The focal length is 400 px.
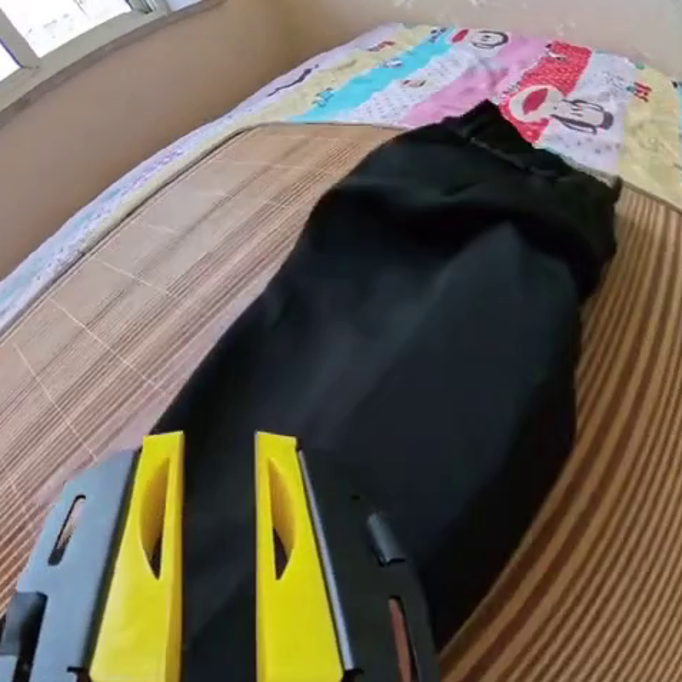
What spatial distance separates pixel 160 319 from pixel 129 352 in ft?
0.162

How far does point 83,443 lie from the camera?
0.969ft

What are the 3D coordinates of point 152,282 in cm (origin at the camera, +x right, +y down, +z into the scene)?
(-22.1, -8.0, 45.1)

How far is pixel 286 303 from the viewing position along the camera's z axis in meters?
0.331

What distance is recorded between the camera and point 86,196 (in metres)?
1.164

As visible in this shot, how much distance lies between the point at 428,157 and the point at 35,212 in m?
1.277

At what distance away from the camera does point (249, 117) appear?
32.19 inches

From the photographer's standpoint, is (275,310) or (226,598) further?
(275,310)

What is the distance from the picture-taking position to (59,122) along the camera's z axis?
1026 millimetres

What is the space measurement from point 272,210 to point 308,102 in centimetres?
45.5

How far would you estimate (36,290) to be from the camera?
1.792 ft

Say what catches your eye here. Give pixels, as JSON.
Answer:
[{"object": "black pants", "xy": [412, 320]}]

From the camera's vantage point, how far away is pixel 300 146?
619 millimetres

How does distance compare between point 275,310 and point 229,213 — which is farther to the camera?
point 229,213

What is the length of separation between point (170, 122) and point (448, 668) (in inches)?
64.09

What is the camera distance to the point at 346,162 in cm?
54.2

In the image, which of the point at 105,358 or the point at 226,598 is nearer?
the point at 226,598

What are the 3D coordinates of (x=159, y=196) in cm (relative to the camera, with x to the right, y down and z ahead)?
(-29.5, -26.7, 64.2)
